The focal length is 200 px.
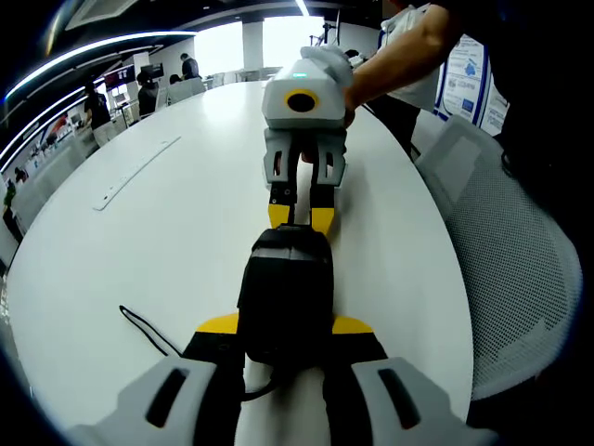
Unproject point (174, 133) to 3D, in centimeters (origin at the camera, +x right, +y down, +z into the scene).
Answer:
(-35.0, -27.3, 46.1)

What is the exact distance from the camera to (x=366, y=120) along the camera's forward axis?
539mm

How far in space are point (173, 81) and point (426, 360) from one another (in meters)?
4.43

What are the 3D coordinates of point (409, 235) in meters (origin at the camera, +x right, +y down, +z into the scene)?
(0.146, 0.013, 0.210)

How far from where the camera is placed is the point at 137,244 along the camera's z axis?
18.9 centimetres

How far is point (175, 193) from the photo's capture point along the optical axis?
0.842 ft

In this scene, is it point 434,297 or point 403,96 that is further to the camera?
point 403,96

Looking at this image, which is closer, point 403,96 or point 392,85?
point 392,85

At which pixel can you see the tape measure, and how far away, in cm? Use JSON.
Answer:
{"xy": [285, 289], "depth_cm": 8.5}

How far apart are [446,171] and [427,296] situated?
0.899ft

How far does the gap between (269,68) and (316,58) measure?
5559 mm

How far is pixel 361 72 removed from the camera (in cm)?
22.3

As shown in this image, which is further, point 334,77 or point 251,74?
point 251,74

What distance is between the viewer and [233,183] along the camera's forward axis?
27.0 cm

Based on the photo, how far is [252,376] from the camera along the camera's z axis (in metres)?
0.11

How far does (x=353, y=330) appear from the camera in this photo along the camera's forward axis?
0.09 meters

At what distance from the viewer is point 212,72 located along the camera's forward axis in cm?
402.0

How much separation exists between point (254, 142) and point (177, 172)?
0.541 feet
